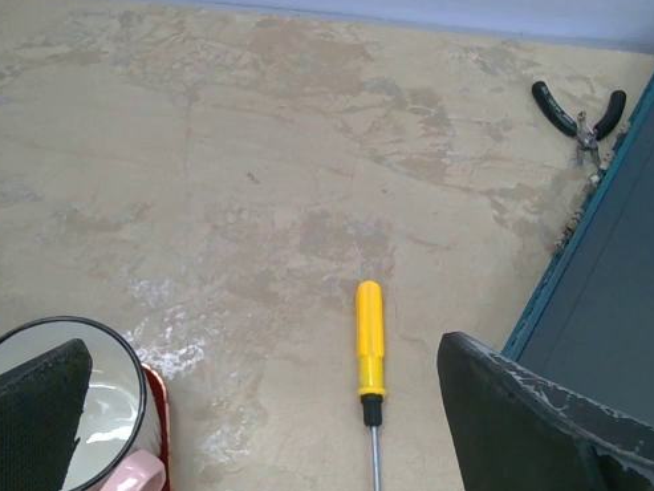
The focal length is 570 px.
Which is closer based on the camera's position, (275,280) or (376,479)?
(376,479)

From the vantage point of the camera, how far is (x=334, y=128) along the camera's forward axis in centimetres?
48.3

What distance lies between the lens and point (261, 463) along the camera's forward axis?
0.352m

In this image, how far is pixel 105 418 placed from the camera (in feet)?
1.130

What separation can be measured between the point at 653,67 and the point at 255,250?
1.405ft

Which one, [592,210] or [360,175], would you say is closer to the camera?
[592,210]

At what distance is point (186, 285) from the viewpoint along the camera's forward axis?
40.1 cm

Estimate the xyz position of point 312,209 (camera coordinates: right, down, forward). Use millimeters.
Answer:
(-12, -28, 443)

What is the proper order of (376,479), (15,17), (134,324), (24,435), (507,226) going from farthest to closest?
(15,17) → (507,226) → (134,324) → (376,479) → (24,435)

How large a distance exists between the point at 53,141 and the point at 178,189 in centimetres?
11.1

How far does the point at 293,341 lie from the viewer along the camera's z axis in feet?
1.284

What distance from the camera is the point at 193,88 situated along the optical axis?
1.597ft

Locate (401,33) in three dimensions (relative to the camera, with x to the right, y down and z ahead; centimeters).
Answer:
(7.0, -20.1, 54.6)

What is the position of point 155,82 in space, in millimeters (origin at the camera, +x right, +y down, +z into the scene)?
(-148, -140, 485)

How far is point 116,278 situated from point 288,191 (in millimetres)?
145

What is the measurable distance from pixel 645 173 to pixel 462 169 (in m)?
0.134

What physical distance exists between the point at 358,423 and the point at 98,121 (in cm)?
31.4

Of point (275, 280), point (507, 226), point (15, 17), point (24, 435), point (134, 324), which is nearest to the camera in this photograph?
point (24, 435)

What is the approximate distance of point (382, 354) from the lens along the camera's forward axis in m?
0.381

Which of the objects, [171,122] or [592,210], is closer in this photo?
[592,210]

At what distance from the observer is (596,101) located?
531mm

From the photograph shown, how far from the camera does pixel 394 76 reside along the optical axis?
1.703 feet

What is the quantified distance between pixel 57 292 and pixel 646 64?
0.563 meters
